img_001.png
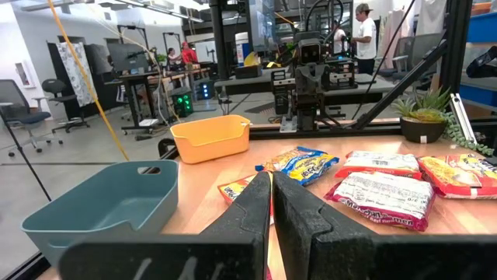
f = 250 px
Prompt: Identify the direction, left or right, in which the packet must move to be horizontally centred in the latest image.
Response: left

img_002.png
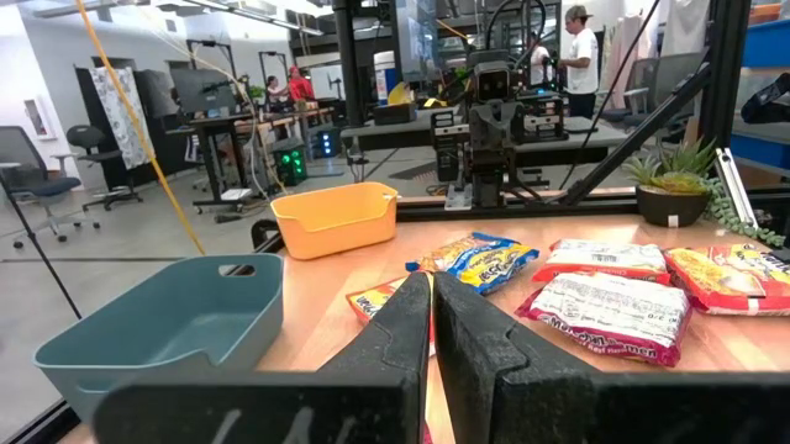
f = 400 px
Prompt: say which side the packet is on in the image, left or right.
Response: right

